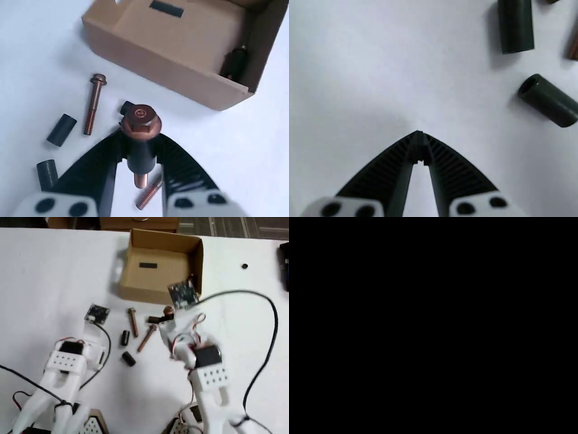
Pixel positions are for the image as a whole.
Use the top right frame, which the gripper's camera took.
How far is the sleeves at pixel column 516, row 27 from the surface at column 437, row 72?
Roughly 5.4 cm.

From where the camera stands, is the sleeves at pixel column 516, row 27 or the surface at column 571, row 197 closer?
the sleeves at pixel column 516, row 27

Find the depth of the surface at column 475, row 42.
It's 13.2 cm away.

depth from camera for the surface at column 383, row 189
That's 8.5 cm.

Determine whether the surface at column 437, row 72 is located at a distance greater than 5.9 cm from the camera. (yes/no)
yes

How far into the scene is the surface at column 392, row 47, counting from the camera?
13.6 cm or so.

